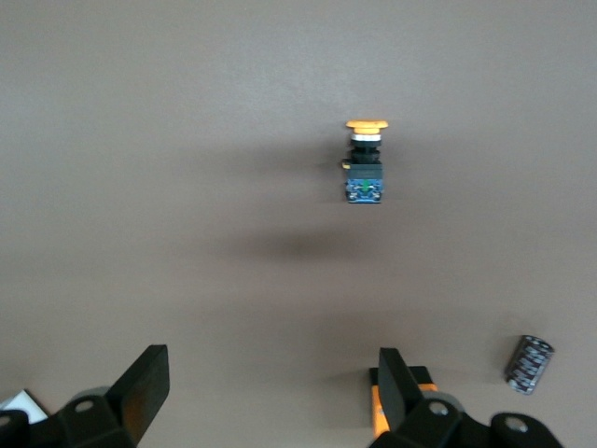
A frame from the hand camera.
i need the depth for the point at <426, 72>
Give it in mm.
346 mm

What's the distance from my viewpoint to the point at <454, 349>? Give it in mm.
435 mm

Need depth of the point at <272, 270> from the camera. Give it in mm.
414 mm

